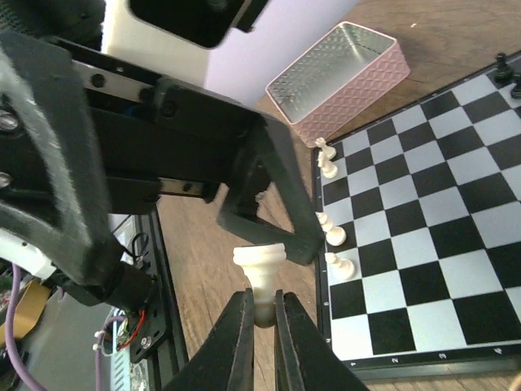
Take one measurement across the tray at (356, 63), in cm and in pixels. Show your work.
True size: about 20.5 cm
Edges: (285, 117), (390, 36)
Size in pixels = sqrt((390 - 285)^2 + (117 - 36)^2) = 133 px
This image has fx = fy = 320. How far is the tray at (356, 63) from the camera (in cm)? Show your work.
Distance = focal length * true size / size in pixels = 320 * 20.5 / 133 = 49.3 cm
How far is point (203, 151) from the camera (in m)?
0.168
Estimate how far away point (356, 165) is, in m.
0.361
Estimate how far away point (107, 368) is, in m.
0.454
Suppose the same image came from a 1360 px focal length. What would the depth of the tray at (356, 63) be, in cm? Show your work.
Distance = focal length * true size / size in pixels = 1360 * 20.5 / 133 = 209.6 cm
